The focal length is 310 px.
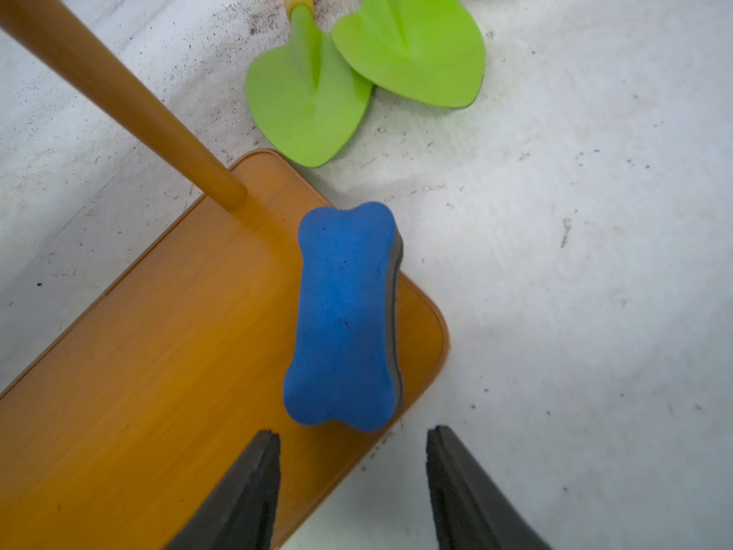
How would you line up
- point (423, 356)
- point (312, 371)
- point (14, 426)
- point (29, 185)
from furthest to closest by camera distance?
point (29, 185) > point (14, 426) > point (423, 356) > point (312, 371)

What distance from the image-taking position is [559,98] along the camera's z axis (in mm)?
145

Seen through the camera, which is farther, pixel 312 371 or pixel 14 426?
pixel 14 426

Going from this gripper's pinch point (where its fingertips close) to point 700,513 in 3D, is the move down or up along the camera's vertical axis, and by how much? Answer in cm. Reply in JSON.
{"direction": "down", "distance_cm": 1.7}

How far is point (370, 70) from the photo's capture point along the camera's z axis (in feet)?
0.483

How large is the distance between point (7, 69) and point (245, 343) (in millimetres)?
350

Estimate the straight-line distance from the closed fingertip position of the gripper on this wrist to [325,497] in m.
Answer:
0.029

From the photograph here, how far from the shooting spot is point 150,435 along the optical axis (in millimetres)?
125

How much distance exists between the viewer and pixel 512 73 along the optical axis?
15.3 cm

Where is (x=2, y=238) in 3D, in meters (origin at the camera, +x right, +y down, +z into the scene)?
(-0.242, -0.022, 0.191)

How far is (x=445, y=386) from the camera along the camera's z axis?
0.119 m

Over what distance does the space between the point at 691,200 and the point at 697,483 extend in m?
0.091

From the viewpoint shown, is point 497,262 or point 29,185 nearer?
point 497,262

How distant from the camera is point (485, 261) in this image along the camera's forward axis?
0.427 feet

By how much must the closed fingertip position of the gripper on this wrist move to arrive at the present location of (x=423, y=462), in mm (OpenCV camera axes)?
(25, 14, 17)

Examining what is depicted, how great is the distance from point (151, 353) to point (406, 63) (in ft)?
0.570

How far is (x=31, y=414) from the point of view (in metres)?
0.139

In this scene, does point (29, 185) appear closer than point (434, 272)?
No

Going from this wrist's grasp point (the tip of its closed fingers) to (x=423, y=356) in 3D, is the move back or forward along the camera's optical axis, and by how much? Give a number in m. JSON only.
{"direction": "forward", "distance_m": 0.023}

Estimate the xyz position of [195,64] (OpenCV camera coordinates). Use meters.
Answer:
(-0.117, -0.134, 0.202)

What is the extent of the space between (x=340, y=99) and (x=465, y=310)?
114 millimetres

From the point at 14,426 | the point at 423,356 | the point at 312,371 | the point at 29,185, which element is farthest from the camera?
the point at 29,185

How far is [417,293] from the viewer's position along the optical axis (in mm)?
124

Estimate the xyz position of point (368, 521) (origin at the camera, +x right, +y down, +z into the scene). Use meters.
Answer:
(0.000, 0.082, 0.111)

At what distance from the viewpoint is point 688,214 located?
12.1 centimetres

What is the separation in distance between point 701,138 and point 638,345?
8.4 centimetres

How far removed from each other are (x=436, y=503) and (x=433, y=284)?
0.071 meters
